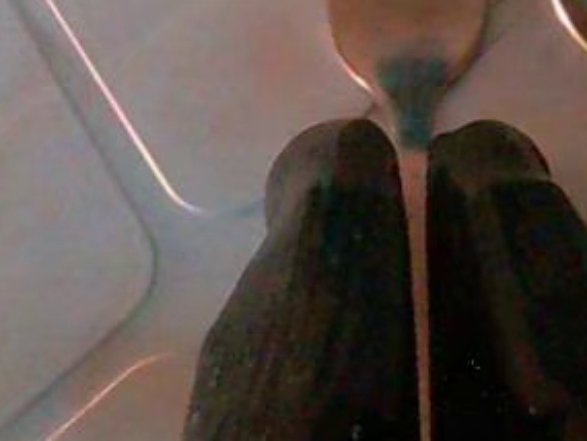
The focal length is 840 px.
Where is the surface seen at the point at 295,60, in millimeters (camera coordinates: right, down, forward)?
(0, -22, 115)

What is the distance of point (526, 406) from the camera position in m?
0.062

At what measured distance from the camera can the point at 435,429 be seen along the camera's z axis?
0.079 metres

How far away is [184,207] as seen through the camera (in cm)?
10.8

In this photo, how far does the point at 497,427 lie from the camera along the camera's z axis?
6.7 cm

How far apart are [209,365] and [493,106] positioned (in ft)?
0.200

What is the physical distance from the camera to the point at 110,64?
0.394 ft

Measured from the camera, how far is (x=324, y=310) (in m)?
0.068

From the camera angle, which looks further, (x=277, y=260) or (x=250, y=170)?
(x=250, y=170)

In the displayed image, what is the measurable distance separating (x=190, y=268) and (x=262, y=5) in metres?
0.041

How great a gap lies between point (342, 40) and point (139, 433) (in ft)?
0.186

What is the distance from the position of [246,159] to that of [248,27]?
2.2 cm

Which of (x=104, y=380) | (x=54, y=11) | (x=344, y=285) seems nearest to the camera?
(x=344, y=285)

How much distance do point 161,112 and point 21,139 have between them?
0.020 m

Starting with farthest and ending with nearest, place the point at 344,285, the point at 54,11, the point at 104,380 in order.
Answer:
the point at 54,11, the point at 104,380, the point at 344,285

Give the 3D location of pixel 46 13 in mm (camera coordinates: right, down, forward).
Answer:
(-38, -32, 126)

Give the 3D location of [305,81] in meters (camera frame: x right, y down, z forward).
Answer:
(0.002, -0.019, 0.114)

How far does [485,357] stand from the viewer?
6.8 centimetres

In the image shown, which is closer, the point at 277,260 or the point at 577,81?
the point at 277,260

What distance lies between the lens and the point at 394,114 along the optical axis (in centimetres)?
11.2

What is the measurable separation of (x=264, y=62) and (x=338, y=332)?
0.059m

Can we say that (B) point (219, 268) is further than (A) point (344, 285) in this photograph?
Yes

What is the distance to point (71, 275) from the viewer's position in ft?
0.351
